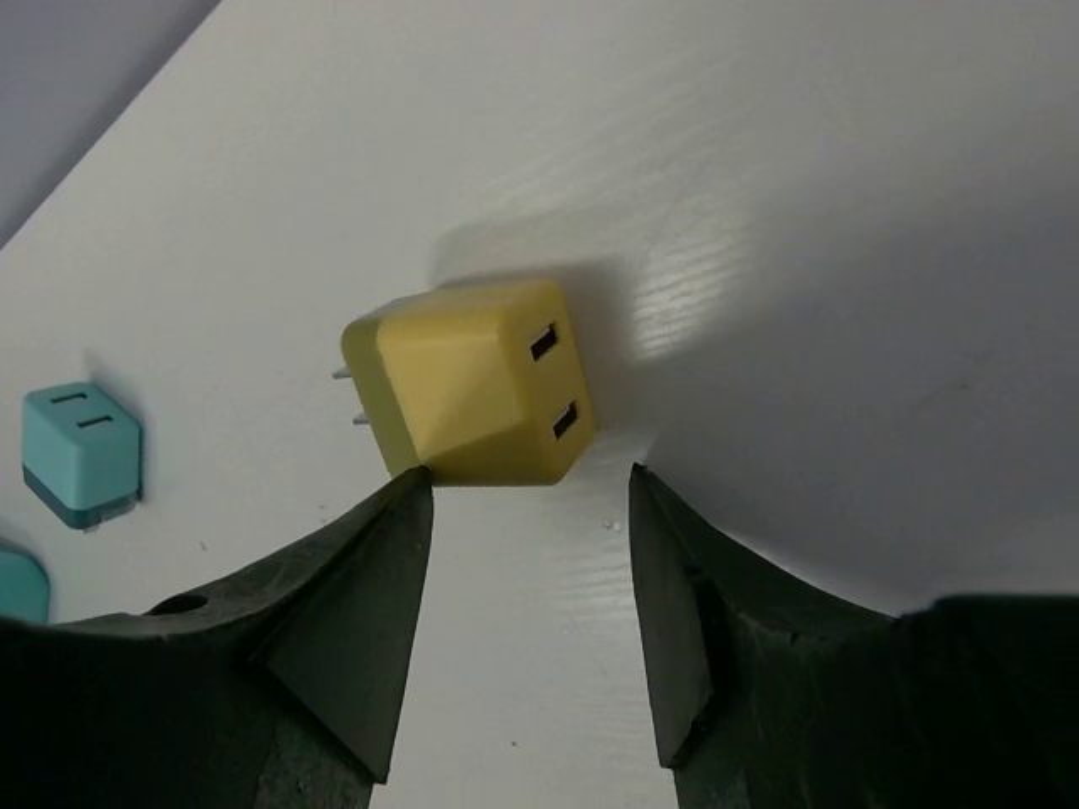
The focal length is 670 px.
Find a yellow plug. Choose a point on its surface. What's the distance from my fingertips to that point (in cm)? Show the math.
Where the fingertips would meet: pixel (529, 483), depth ≈ 14.9 cm
Yellow plug: pixel (466, 371), depth ≈ 12.9 cm
Forward = object depth − fingertip depth = 12.9 − 14.9 = -2.0 cm
Right of the fingertips ≈ -1.2 cm
Down from the fingertips ≈ -2.4 cm
Straight-line distance = √(forward² + right² + down²) = √((-2.0)² + (-1.2)² + (-2.4)²) = 3.3 cm
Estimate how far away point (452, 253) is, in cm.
16.2
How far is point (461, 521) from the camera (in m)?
0.187
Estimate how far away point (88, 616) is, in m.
0.345
